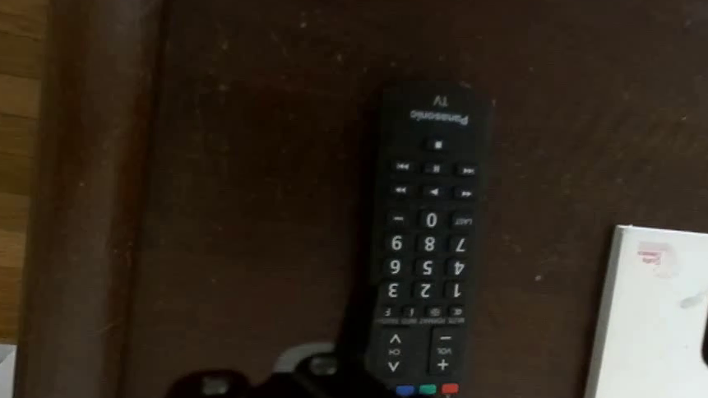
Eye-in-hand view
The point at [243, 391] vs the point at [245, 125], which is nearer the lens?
the point at [243, 391]

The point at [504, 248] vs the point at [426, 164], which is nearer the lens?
the point at [426, 164]

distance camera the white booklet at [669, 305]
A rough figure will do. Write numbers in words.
thirty centimetres

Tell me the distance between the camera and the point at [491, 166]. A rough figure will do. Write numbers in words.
twenty-nine centimetres

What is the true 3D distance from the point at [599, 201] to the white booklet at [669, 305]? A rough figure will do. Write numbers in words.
seven centimetres

